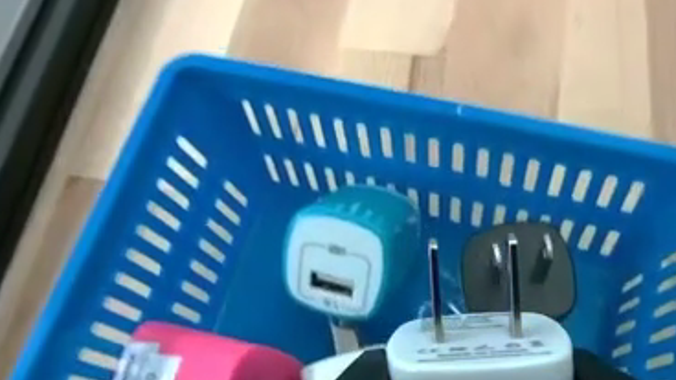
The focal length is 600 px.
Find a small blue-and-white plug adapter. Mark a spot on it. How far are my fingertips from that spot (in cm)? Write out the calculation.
Where the fingertips would meet: pixel (484, 371), depth ≈ 11.0 cm
Small blue-and-white plug adapter: pixel (353, 235), depth ≈ 15.4 cm
Ahead = object depth - fingertip depth = 15.4 - 11.0 = 4.4 cm
Right of the fingertips ≈ -3.0 cm
Down from the fingertips ≈ -2.7 cm
Distance = √(ahead² + right² + down²) = √(4.4² + (-3.0)² + (-2.7)²) = 6.0 cm
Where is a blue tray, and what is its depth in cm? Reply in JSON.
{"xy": [254, 134], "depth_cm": 18.3}
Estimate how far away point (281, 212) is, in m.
0.21
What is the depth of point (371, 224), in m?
0.15
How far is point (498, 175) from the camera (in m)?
0.17
